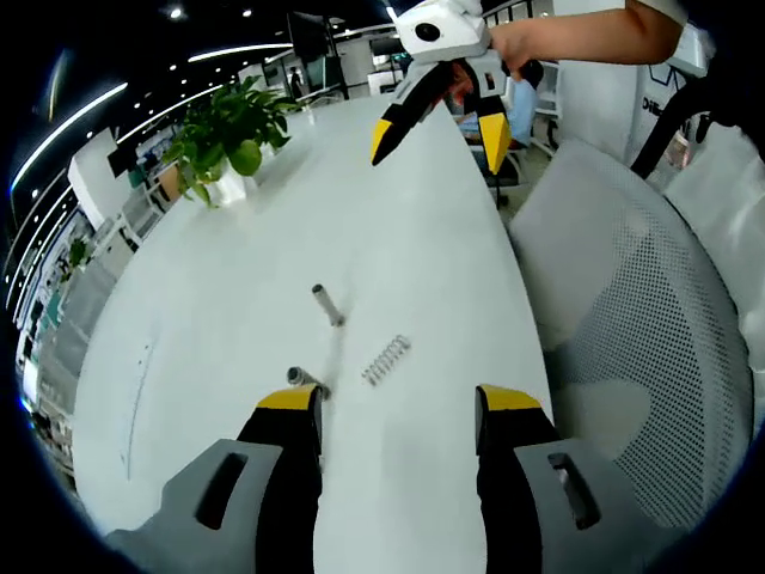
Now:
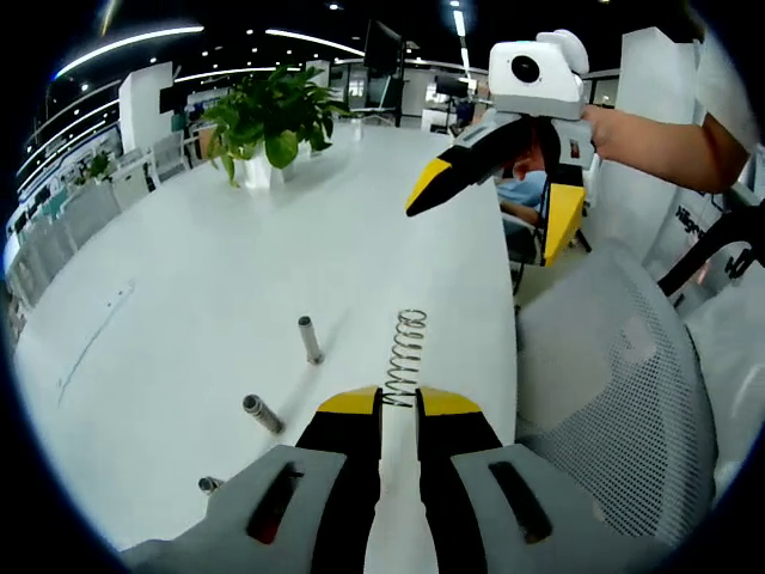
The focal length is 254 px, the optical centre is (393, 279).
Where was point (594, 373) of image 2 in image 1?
[591, 261]
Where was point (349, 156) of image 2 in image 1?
[310, 141]
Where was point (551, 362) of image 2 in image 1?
[550, 263]
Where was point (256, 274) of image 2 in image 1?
[262, 273]
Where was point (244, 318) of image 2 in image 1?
[265, 313]
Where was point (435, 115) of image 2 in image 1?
[381, 76]
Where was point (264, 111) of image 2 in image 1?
[218, 132]
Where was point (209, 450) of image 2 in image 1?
hidden
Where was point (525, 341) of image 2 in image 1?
[521, 250]
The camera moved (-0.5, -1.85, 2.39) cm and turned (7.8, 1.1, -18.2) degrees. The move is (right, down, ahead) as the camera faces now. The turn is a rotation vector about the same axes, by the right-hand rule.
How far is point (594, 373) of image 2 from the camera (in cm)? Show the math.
In image 1: (591, 261)
Lens distortion: too large to triangulate
Depth by eye ≈ 16.6 cm
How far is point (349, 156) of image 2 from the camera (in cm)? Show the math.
In image 1: (310, 141)
Lens distortion: too large to triangulate
Depth by eye ≈ 79.8 cm
